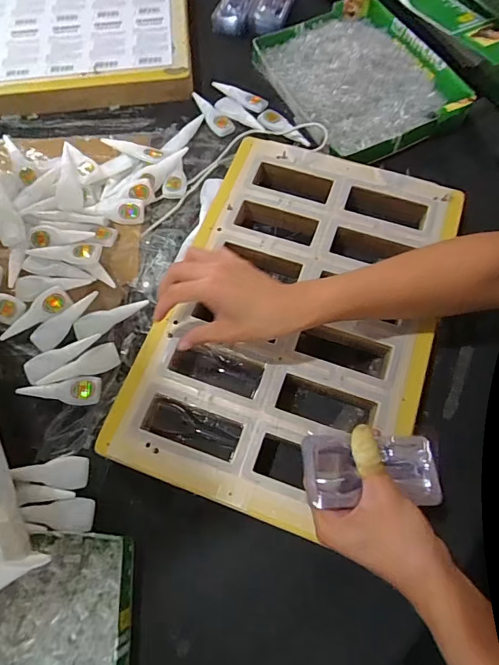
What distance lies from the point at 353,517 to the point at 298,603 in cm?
14.8

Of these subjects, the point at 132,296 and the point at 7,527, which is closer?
the point at 7,527

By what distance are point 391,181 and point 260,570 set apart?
1.474ft

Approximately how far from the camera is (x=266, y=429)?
1.354 feet

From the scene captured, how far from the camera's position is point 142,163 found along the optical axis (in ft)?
1.853

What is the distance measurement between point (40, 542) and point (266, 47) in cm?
69.1

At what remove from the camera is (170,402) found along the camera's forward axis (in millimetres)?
428

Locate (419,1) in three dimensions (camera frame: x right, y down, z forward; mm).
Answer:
(239, -466, 616)

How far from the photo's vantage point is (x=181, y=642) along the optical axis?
1.245 feet

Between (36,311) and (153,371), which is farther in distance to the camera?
(36,311)

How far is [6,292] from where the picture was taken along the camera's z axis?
0.506 metres

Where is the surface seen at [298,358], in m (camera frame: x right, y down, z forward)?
(0.049, 0.026, 0.439)

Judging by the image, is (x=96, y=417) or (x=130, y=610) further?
(x=96, y=417)

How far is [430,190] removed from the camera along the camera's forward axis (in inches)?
20.28

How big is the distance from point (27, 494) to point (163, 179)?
391 millimetres

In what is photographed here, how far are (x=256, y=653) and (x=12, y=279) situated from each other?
0.462 meters

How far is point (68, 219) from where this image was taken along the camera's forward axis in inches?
20.45

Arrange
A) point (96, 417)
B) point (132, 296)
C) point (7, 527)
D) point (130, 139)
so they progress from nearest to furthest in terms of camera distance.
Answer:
point (7, 527), point (96, 417), point (132, 296), point (130, 139)

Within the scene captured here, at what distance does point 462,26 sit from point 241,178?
372 millimetres

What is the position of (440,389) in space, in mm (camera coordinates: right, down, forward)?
(203, 60, 462)

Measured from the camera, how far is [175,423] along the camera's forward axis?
0.418 metres

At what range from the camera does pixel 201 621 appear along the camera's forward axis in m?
0.391

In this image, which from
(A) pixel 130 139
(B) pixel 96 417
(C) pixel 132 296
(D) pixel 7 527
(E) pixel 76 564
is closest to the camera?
(D) pixel 7 527
